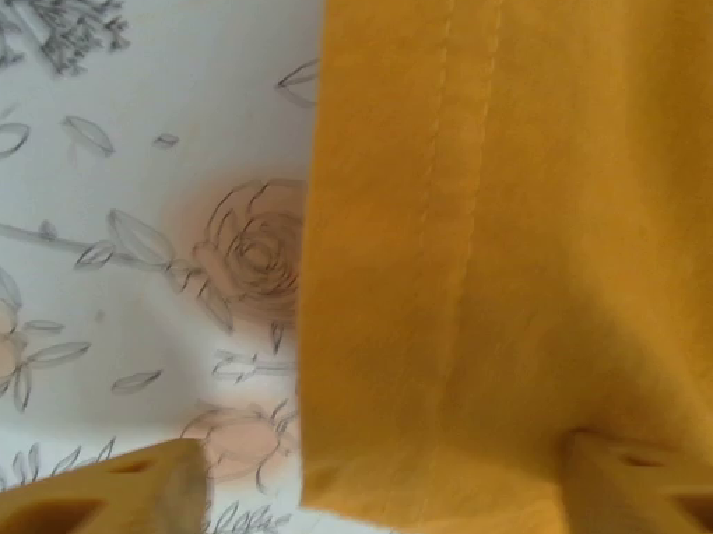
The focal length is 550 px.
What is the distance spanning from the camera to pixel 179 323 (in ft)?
0.318

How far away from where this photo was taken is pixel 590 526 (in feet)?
0.263

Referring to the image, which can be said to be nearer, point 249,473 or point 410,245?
point 410,245

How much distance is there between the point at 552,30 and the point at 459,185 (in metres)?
0.026

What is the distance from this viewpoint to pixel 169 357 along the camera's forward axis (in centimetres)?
9.9

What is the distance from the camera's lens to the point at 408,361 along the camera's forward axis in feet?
0.280

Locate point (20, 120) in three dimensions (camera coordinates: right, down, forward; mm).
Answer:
(-50, -22, 83)

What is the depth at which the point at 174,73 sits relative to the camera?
8.3 centimetres

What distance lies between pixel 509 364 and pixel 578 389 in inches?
0.50

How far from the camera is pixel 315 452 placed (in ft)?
0.289

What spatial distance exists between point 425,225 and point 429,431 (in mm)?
33

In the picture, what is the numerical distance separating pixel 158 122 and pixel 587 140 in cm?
6.6

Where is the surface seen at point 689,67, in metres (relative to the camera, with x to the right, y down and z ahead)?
(0.053, -0.032, 0.085)

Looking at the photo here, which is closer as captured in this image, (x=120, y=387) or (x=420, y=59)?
(x=420, y=59)

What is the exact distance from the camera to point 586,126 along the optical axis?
0.271 feet

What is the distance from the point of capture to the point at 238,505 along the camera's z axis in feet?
0.367

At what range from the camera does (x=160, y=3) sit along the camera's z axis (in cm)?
8.0

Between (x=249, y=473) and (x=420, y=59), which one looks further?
(x=249, y=473)

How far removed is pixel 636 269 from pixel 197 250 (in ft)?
0.241

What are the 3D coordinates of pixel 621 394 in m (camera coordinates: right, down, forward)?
(0.044, 0.021, 0.089)
